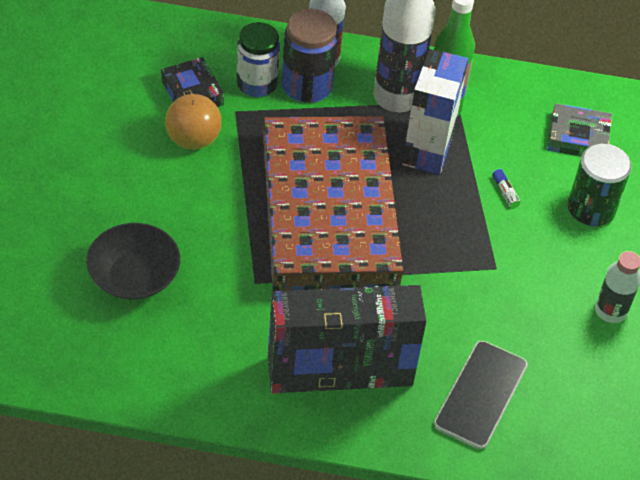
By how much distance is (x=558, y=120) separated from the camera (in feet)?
7.60

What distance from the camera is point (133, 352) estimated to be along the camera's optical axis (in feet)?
6.70

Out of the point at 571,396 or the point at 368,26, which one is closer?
the point at 571,396

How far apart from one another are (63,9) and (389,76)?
22.02 inches

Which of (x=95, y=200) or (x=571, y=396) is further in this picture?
(x=95, y=200)

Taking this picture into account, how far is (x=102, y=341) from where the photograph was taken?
2048mm

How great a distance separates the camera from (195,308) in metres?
2.09

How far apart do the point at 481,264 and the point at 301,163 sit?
0.30 m

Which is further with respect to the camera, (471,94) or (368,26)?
(368,26)

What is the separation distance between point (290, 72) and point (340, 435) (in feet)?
2.00

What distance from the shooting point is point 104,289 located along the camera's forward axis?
2.06m

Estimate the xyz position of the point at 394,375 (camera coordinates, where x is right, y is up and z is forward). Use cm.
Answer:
(10.0, -18.2, 200.8)

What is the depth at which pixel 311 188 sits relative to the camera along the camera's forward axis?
2173 mm

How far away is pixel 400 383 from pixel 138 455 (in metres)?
1.11

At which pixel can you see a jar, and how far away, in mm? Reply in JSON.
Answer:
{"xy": [309, 55], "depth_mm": 2254}

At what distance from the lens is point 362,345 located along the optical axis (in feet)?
6.37

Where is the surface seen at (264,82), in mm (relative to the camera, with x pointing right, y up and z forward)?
(-86, 244, 2314)

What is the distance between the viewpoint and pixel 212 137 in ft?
7.34

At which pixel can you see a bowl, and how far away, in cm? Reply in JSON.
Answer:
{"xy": [133, 260], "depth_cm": 213.1}
